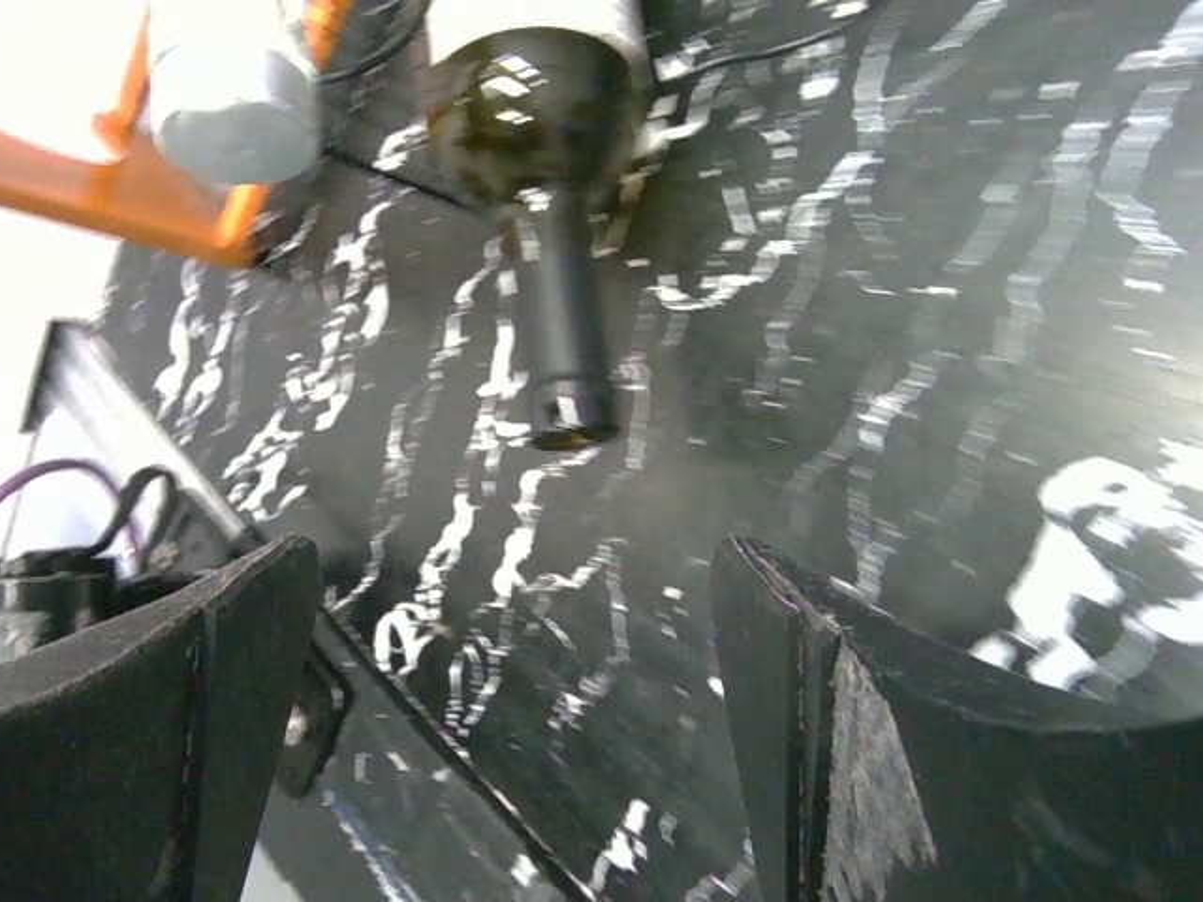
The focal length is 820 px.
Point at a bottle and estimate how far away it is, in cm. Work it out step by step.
Location: (237, 51)
Opposite edges: (149, 93), (316, 93)
Apparent span = 316 - 149 = 167 px
Physical span ≈ 3.3 cm
Distance = focal length · physical span / apparent span = 820 · 3.3 / 167 = 16.2 cm
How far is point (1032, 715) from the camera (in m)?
0.067
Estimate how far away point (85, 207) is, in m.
0.369
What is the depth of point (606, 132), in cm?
25.6
